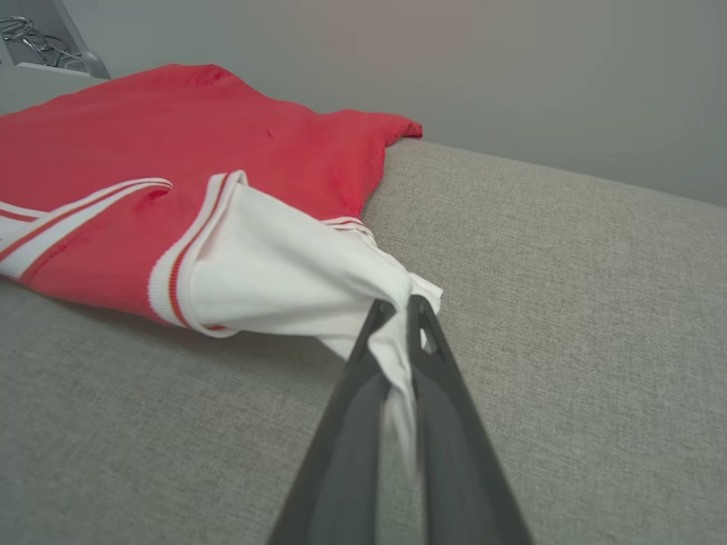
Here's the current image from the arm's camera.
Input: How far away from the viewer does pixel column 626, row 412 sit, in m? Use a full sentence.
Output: The distance between the lens and pixel column 626, row 412 is 0.160 metres.
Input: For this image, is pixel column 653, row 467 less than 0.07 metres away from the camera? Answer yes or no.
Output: No
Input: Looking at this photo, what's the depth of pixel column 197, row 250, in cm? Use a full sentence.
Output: From where the picture was taken, pixel column 197, row 250 is about 13.1 centimetres away.
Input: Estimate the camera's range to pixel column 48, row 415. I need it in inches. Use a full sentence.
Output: Along the camera's viewing axis, pixel column 48, row 415 is 6.5 inches out.
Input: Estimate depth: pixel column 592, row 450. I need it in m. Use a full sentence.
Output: In this image, the depth of pixel column 592, row 450 is roughly 0.151 metres.
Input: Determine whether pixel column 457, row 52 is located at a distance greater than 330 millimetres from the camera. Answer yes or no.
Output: Yes
